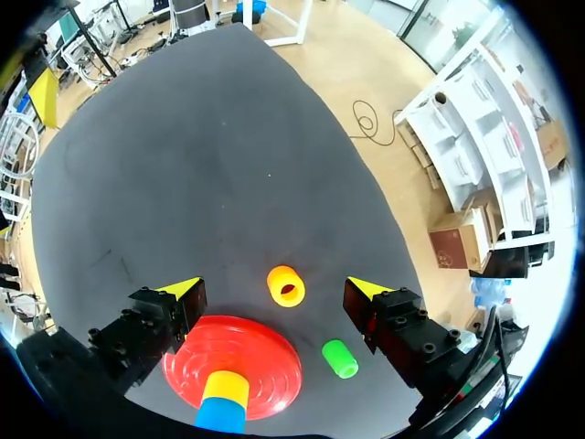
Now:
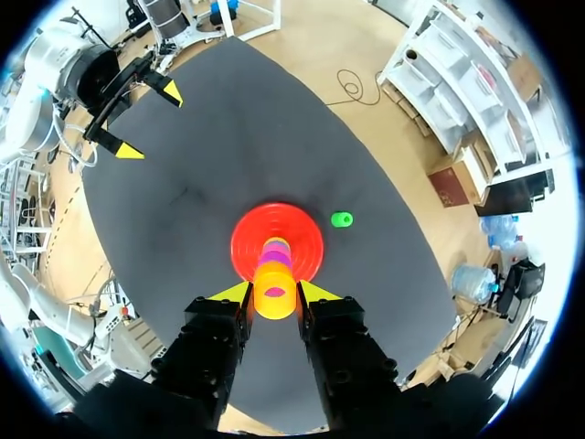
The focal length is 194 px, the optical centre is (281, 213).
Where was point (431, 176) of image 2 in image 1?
[433, 233]
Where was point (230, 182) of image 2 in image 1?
[168, 262]
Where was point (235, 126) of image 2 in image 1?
[193, 158]
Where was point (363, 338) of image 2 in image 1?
on the gripper
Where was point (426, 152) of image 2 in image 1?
[431, 206]
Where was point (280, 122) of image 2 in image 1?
[272, 165]
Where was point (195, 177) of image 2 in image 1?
[122, 234]
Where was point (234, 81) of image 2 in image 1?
[216, 79]
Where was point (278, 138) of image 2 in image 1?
[262, 198]
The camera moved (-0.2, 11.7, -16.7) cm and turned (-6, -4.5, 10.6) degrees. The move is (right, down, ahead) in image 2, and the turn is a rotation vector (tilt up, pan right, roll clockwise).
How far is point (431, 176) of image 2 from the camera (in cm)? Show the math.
In image 1: (433, 233)
Lens distortion: too large to triangulate
Depth ≈ 109.9 cm
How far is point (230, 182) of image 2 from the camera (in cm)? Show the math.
In image 1: (168, 262)
Lens distortion: too large to triangulate
Depth ≈ 36.9 cm
